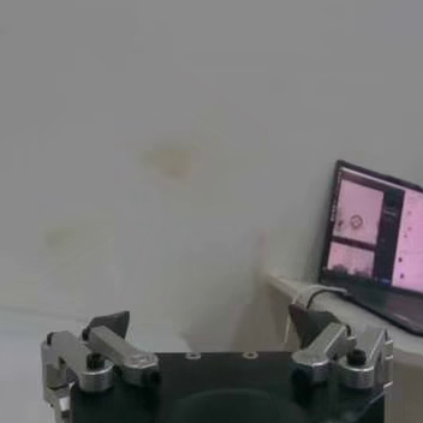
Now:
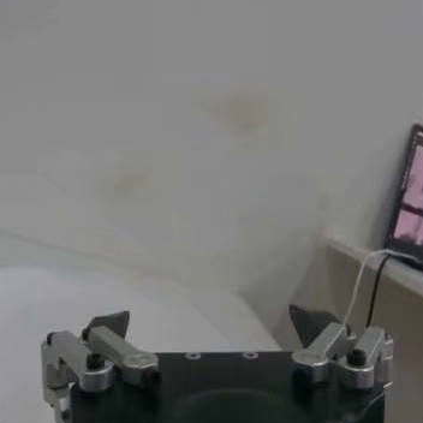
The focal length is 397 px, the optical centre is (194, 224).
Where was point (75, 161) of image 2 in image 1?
[5, 217]
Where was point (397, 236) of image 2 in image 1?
[330, 267]
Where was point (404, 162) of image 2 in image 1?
[331, 196]
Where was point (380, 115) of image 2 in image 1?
[304, 154]
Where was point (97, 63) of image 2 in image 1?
[23, 119]
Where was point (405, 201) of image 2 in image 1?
[335, 233]
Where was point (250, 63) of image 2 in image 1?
[176, 112]
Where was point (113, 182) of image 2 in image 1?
[46, 234]
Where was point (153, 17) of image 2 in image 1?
[77, 73]
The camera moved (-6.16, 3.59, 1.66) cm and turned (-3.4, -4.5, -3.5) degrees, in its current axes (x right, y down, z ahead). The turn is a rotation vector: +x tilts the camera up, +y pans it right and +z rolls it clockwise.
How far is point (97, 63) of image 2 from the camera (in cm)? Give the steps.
Same point in image 1: (23, 119)
Lens distortion: small
With the camera's turn undone = (23, 119) rotated by (3.4, 4.5, 3.5) degrees = (63, 88)
Parallax in x = 63 - 97 = -34 px
Pixels from centre = 63 - 194 = -131 px
Depth = (focal length · move right - pixels from centre · move ahead) / parallax = (397 · (-6.16) - (-131) · 1.66) / (-34) = (-2445.52 - (-217.46)) / (-34) = -2228.06 / (-34) = 65.5 cm
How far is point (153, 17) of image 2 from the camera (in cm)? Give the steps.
Same point in image 1: (77, 73)
Lens distortion: small
With the camera's turn undone = (77, 73) rotated by (3.4, 4.5, 3.5) degrees = (118, 43)
Parallax in x = 118 - 153 = -35 px
Pixels from centre = 118 - 194 = -76 px
Depth = (focal length · move right - pixels from centre · move ahead) / parallax = (397 · (-6.16) - (-76) · 1.66) / (-35) = (-2445.52 - (-126.16)) / (-35) = -2319.36 / (-35) = 66.3 cm
